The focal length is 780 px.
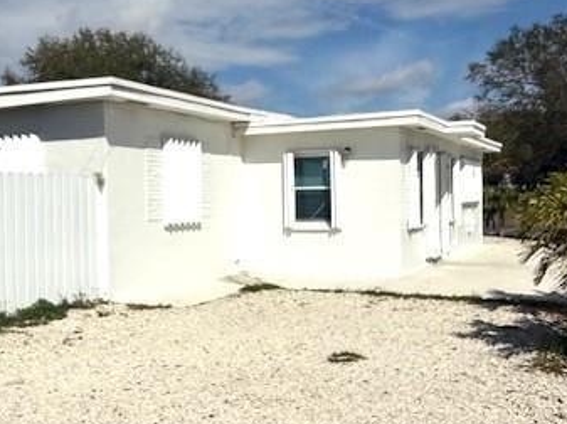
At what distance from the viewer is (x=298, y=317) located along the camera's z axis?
31.9 ft

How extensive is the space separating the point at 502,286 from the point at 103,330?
6.45m

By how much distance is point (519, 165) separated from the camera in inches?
1402

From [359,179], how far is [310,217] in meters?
1.13

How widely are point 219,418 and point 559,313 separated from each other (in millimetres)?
5763

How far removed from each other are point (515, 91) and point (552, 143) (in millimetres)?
3759

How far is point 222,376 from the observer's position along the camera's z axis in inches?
265

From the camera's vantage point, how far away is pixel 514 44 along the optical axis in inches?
1499

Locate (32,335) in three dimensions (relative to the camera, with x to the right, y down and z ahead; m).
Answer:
(-2.74, 1.35, 8.33)

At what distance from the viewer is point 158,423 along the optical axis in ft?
17.5

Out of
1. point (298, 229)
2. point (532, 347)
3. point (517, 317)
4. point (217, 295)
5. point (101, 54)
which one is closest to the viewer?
point (532, 347)

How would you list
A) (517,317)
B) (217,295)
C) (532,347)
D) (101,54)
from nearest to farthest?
(532,347) → (517,317) → (217,295) → (101,54)

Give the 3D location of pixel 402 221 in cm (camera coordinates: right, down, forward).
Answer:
(197, 15, 1325)

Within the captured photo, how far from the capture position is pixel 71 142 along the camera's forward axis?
10613 millimetres

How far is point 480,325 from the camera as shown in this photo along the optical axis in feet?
29.8

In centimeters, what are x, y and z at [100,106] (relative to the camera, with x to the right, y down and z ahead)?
(-249, -143, 1038)

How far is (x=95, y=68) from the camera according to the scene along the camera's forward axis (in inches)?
1282

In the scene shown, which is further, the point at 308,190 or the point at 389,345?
the point at 308,190

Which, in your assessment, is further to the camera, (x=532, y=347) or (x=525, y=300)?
(x=525, y=300)

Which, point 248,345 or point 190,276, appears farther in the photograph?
point 190,276

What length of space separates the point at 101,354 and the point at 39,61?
29.6 m

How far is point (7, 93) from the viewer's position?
10.7 meters

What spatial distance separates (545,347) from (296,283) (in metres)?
5.63
